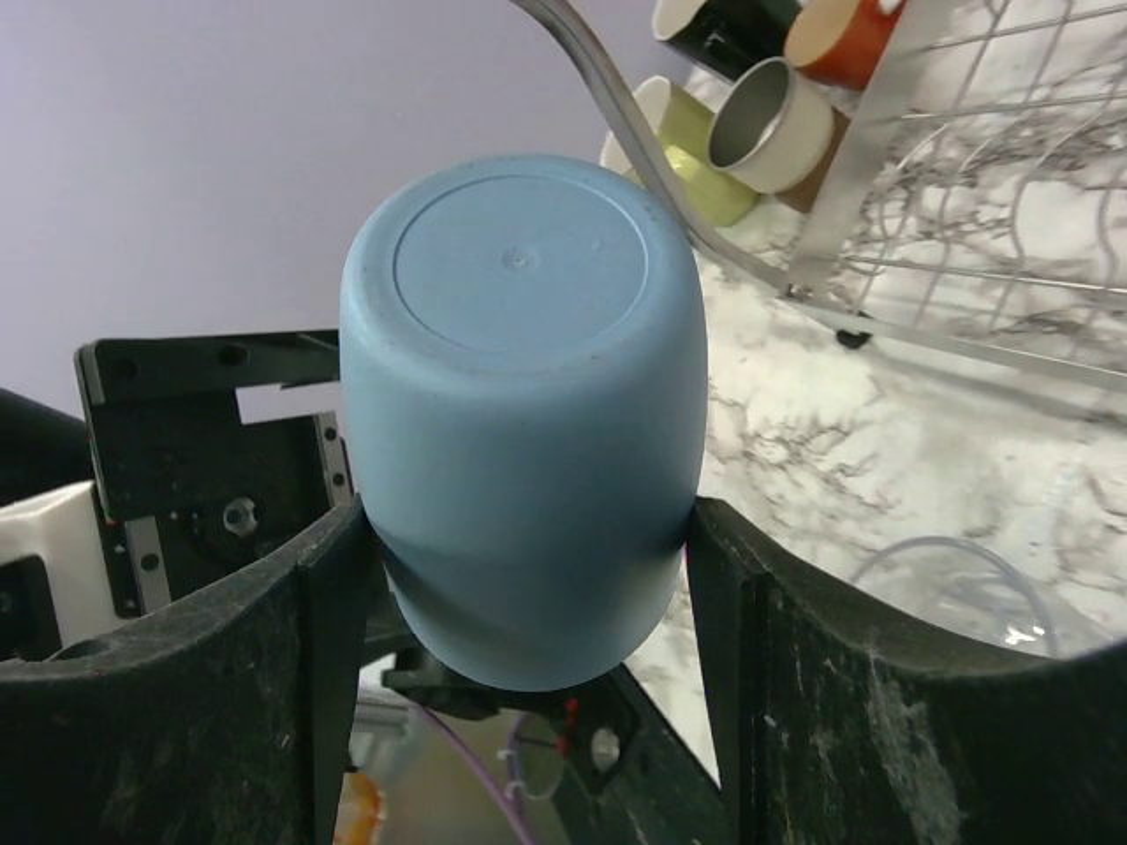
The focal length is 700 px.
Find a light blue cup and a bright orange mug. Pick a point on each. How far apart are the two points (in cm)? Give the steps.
Light blue cup: at (525, 351), depth ≈ 9.5 cm
Bright orange mug: at (839, 36), depth ≈ 43.8 cm
Gap across the image ≈ 29.9 cm
Depth gap = 43.8 - 9.5 = 34.3 cm
Straight-line distance = √(gap across the image² + depth gap²) = √(29.9² + 34.3²) = 45.5 cm
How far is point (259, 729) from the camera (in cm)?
8.4
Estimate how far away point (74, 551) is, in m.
0.23
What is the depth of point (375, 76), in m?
0.64
